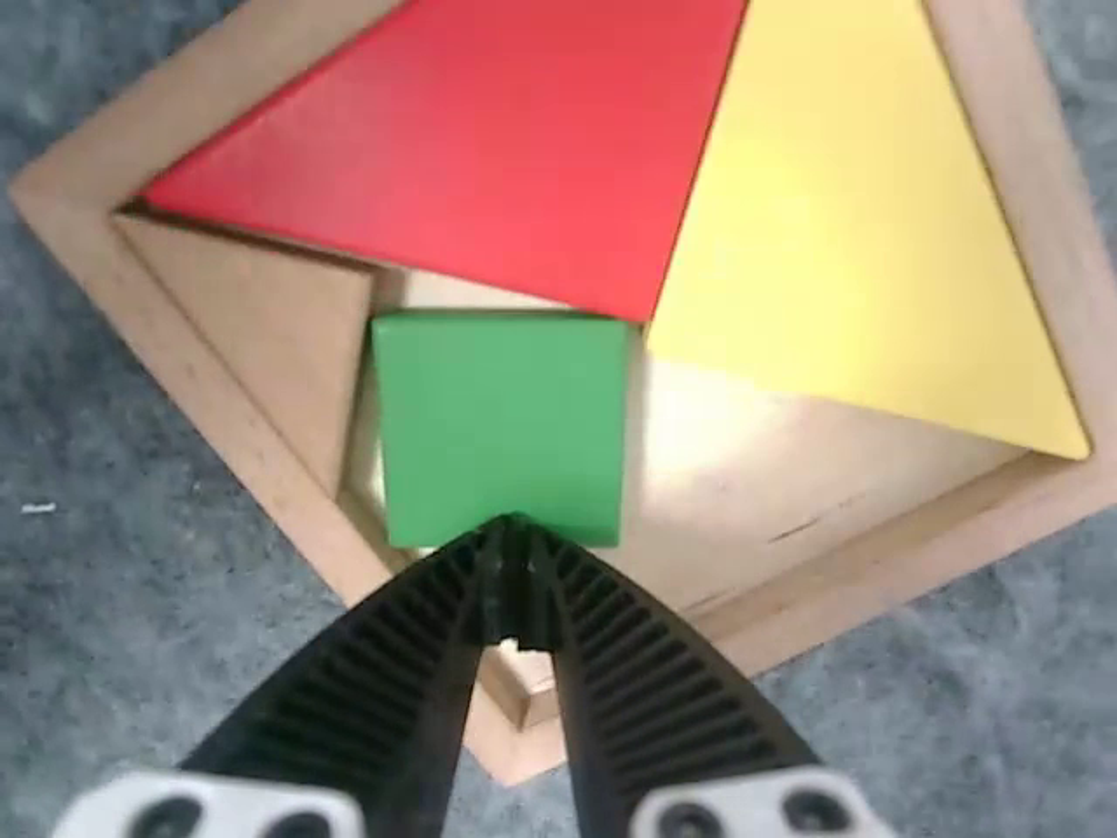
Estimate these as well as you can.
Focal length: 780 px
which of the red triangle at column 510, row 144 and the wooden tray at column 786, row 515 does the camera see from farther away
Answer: the wooden tray
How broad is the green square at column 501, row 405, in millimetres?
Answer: 35 millimetres
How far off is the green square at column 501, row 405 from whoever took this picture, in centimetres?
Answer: 11 centimetres
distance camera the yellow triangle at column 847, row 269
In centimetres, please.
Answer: 11 centimetres
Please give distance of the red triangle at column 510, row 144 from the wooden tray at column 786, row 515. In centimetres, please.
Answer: 7 centimetres
